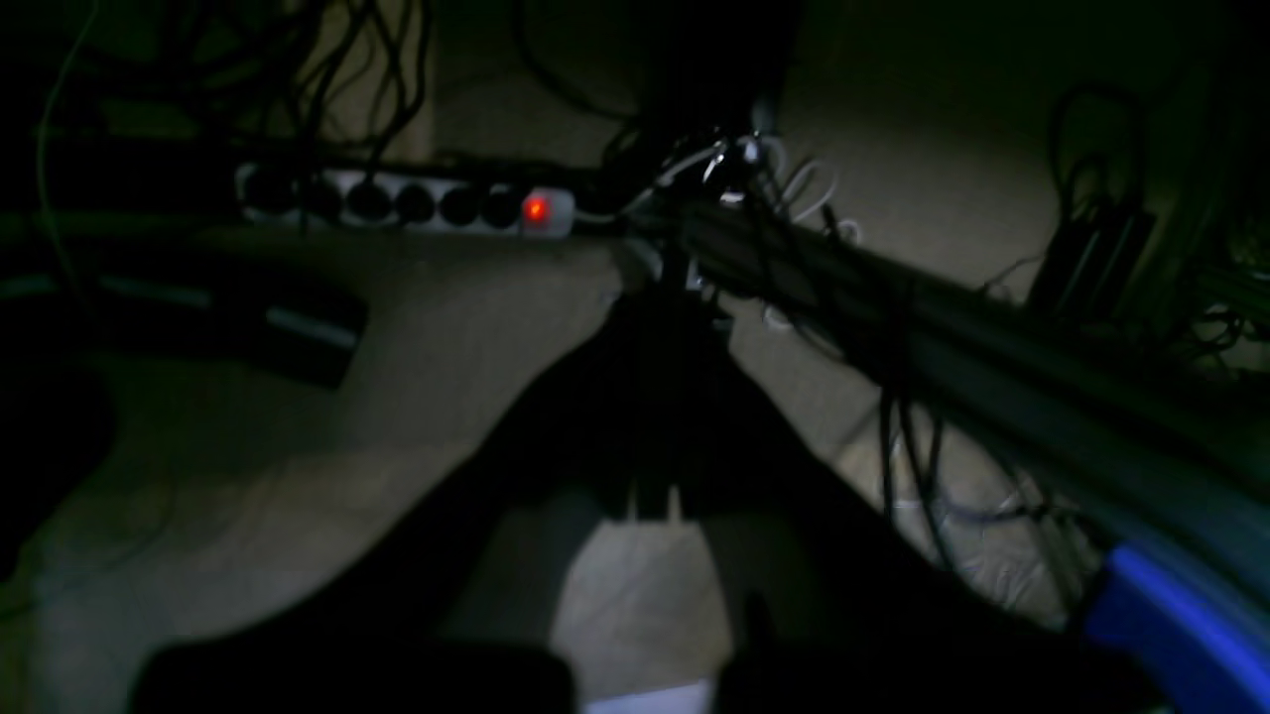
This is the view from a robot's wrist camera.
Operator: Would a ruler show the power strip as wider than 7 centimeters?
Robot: No
